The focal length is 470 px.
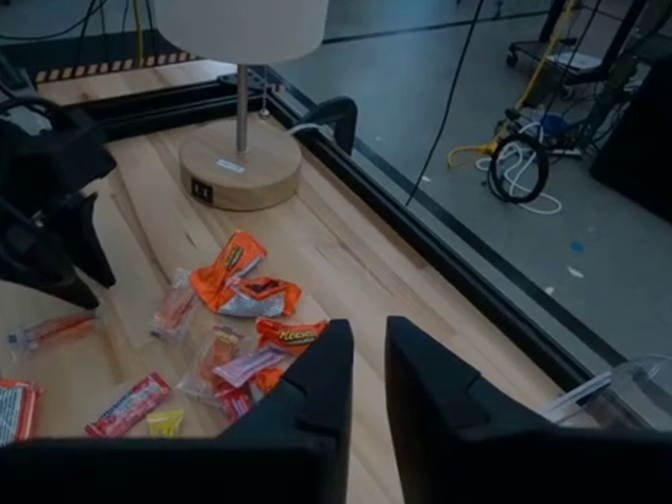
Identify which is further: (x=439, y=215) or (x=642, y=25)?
(x=642, y=25)

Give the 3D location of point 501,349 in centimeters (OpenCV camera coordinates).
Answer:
(14.8, 8.8, 42.8)

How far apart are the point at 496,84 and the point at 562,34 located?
51.8 cm

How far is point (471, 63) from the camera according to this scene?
125.96 inches

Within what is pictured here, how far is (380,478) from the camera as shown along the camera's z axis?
32.8 centimetres

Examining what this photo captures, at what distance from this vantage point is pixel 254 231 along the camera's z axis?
493 mm

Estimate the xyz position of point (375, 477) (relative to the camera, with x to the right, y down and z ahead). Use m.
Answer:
(0.028, 0.158, 0.328)

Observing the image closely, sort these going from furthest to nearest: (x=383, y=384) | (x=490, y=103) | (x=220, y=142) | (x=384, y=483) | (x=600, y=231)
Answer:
(x=490, y=103)
(x=600, y=231)
(x=220, y=142)
(x=383, y=384)
(x=384, y=483)

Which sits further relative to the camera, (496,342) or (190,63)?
(190,63)

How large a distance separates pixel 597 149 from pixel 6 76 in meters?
2.578

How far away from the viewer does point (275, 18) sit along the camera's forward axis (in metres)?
0.382

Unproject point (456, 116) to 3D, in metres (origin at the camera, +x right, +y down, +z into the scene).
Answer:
(0.655, -0.737, 2.602)

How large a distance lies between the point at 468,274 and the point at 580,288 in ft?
4.878

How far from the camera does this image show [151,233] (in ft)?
1.535

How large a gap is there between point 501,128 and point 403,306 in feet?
6.855

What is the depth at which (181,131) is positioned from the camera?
0.611 meters

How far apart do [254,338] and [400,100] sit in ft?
8.180

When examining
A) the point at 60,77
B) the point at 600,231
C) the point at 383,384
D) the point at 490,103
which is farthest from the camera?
the point at 490,103

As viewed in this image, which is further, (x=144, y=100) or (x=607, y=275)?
(x=607, y=275)

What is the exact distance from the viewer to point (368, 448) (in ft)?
1.125

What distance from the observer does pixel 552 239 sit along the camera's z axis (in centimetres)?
193.2

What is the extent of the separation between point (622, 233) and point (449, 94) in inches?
48.92

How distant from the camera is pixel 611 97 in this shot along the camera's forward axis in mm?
2427
